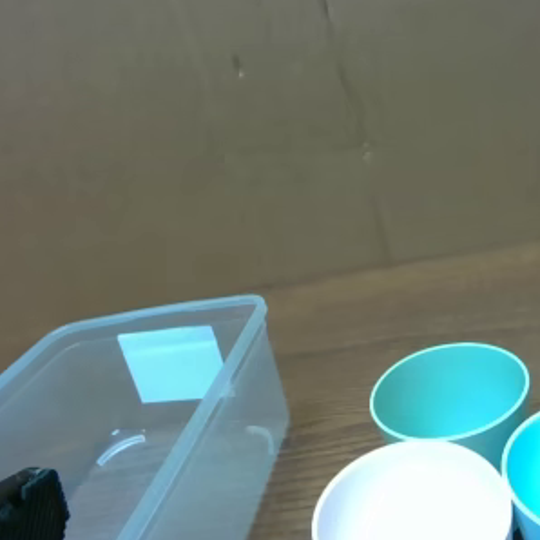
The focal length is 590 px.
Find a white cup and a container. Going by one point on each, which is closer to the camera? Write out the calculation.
White cup: pixel (415, 510), depth ≈ 23.6 cm
Container: pixel (142, 406), depth ≈ 46.7 cm
Compare the depths: 23.6 < 46.7
Closer: white cup
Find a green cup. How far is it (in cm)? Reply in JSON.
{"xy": [452, 392], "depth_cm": 32.6}
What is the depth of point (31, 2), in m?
0.583
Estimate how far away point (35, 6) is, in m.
0.584
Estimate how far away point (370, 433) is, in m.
0.405
